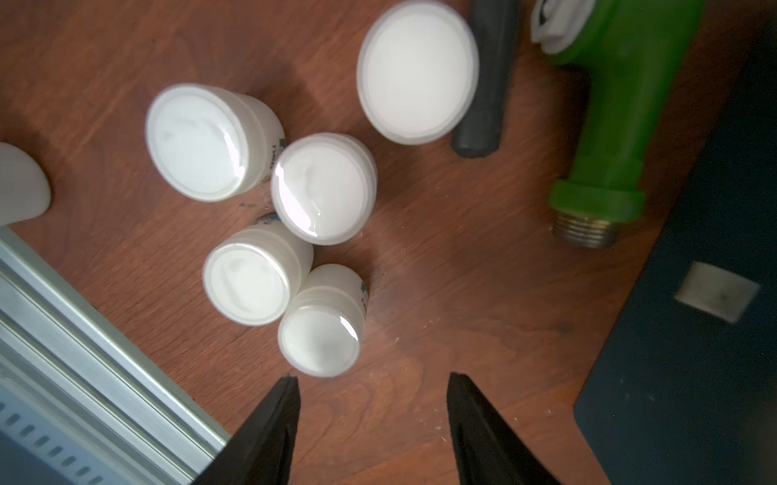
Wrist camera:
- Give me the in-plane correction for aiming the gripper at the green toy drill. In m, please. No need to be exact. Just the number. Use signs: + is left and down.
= -0.07, -0.10
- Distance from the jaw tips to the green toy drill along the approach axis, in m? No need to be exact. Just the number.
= 0.03
